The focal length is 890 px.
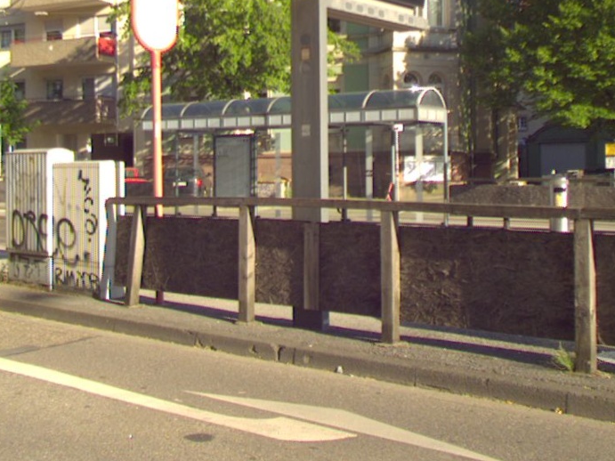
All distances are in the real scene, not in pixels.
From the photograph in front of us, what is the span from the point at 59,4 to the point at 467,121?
19445 mm

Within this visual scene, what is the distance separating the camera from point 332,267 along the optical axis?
6977 mm

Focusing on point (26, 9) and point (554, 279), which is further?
point (26, 9)

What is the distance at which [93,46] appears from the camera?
39.1 meters

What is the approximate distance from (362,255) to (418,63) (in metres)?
28.7

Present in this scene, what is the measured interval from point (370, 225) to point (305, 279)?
74cm

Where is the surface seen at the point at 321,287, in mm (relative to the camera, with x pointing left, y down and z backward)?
(-102, 428, -6981)

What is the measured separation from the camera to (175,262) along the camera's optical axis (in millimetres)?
8077

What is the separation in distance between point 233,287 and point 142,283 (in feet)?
4.00

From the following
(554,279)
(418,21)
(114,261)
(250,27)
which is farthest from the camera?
(250,27)

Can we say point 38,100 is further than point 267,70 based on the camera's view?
Yes

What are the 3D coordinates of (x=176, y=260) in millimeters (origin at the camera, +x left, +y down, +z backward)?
(1192, 261, -8047)

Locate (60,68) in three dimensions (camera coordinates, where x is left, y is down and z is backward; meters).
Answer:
(11.78, -7.45, -41.25)

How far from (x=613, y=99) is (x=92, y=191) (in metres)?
27.4

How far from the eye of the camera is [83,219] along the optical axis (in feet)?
28.7

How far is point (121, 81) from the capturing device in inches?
1591

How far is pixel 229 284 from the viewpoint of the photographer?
7613 millimetres

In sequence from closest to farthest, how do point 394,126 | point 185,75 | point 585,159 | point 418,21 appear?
point 418,21
point 394,126
point 185,75
point 585,159

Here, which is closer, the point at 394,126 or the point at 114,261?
the point at 114,261

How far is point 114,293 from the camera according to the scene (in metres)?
8.76

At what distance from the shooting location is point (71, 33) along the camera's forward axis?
1630 inches

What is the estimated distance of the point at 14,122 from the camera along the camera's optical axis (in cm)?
3846

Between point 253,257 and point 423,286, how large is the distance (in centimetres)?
158
